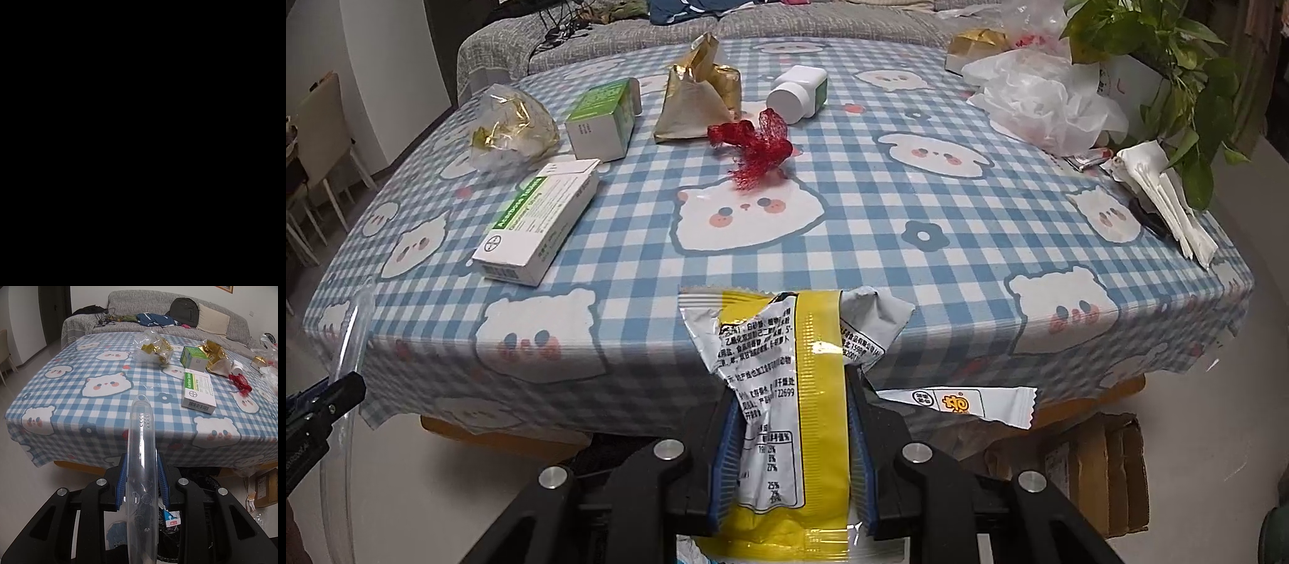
- the black trash bag at (168,538) depth value: 29 centimeters
- further back: the spot at pixel (52,330) or the spot at pixel (179,404): the spot at pixel (52,330)
- farther from viewpoint the spot at pixel (58,457) vs the spot at pixel (154,514): the spot at pixel (58,457)
- the black trash bag at (168,538) distance from the spot at pixel (236,450): 34 centimeters
- range to the spot at pixel (236,450): 22 centimeters
